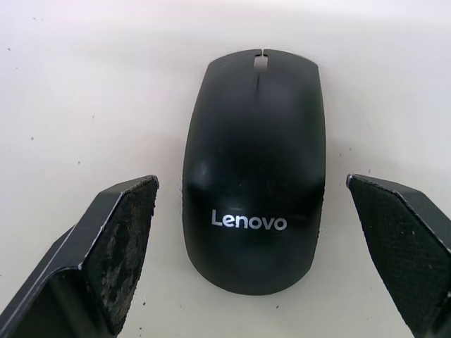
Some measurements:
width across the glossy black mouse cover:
5.2 cm.
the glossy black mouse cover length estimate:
10.4 cm.
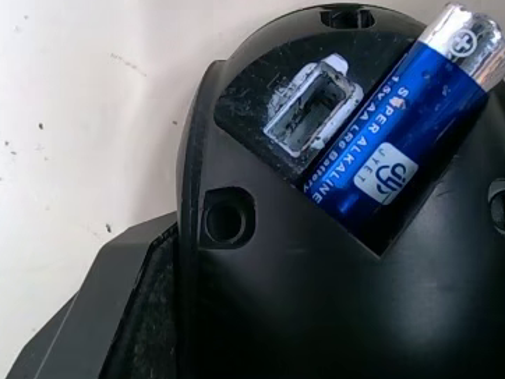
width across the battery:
1.2 cm.
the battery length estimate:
3.6 cm.
